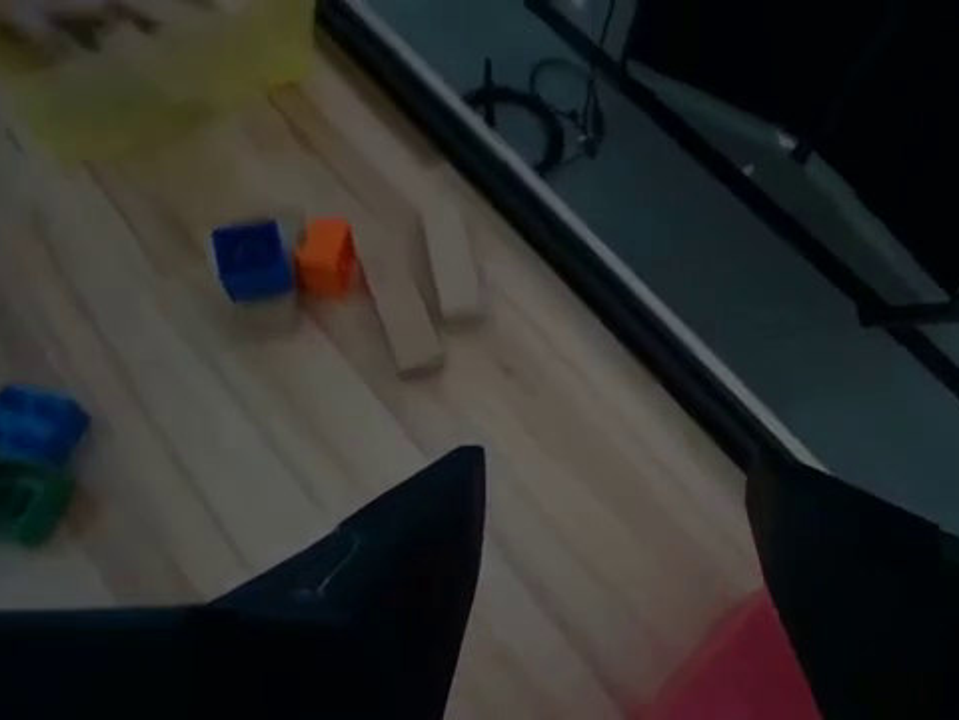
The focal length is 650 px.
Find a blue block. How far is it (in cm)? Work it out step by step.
Location: (32, 427)
Endpoints: (23, 458), (35, 389)
Size in pixels = sqrt((35 - 23)**2 + (458 - 389)**2) = 70 px
True size ~ 3.2 cm
Depth = focal length * true size / size in pixels = 650 * 3.2 / 70 = 29.7 cm
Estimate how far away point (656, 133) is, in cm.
169.6
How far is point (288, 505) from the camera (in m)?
0.31
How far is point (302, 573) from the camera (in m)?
0.06
